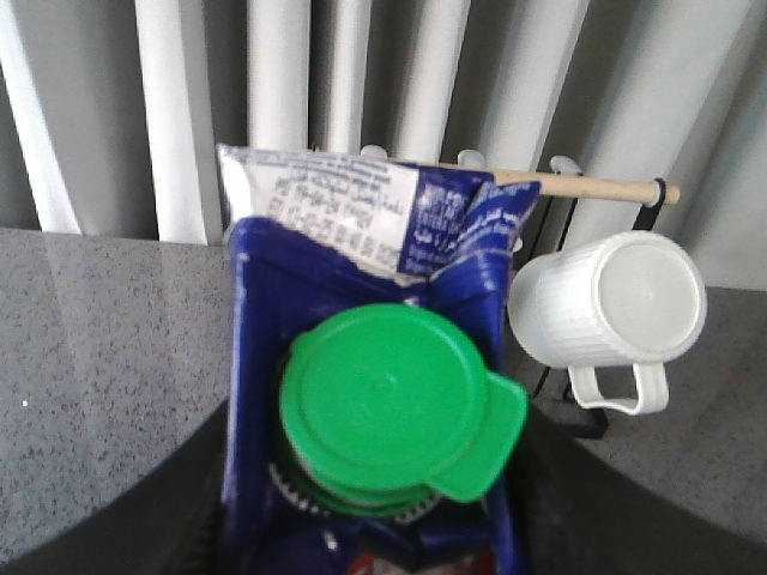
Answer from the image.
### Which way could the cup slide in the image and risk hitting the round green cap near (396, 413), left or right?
left

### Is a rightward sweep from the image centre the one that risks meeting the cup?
yes

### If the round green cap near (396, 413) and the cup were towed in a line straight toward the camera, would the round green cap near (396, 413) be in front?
yes

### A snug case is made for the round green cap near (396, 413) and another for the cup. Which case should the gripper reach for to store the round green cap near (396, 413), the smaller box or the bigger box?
the smaller box

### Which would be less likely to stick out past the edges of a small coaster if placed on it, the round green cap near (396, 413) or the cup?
the round green cap

